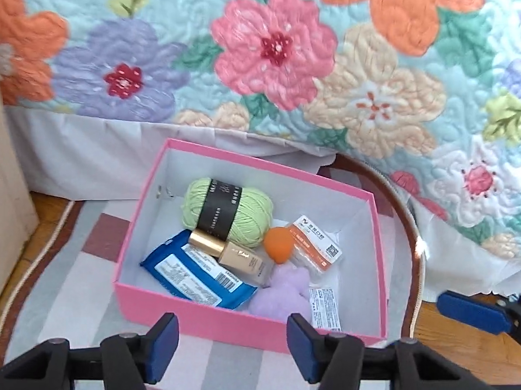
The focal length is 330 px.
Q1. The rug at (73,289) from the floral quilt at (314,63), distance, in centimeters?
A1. It's about 39.5 cm.

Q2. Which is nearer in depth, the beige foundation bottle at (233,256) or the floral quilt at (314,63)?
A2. Closer: the floral quilt

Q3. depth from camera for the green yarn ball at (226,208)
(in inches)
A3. It's roughly 15.7 in from the lens.

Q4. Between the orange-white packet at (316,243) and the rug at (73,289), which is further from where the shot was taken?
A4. The orange-white packet sits farther back.

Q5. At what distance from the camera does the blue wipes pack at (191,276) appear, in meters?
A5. About 0.398 m from the camera.

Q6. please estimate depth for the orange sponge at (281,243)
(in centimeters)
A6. The depth is 41.9 cm.

